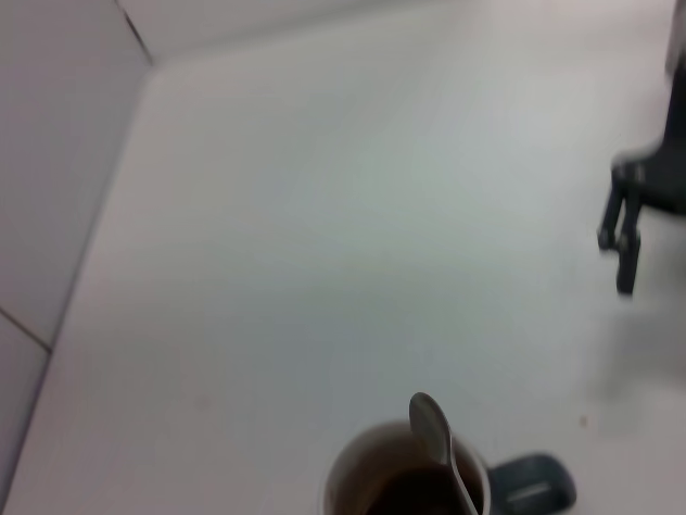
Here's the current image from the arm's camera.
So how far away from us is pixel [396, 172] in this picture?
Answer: 55.9cm.
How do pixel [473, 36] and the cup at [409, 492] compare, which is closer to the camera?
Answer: The cup at [409, 492].
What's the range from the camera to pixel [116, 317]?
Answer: 53.9cm.
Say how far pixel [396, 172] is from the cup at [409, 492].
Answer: 27.7cm.
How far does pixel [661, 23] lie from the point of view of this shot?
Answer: 57.6cm.
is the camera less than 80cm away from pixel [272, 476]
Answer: Yes.
